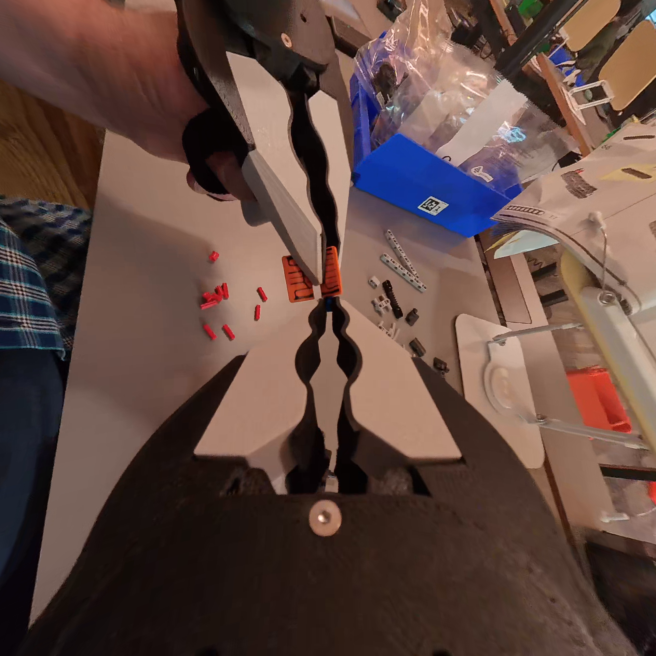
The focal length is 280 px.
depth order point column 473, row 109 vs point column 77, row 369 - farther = Point column 473, row 109
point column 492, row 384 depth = 41.5 cm
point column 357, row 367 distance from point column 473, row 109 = 38.9 cm
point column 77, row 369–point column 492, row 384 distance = 48.6 cm
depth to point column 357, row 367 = 9.1 cm
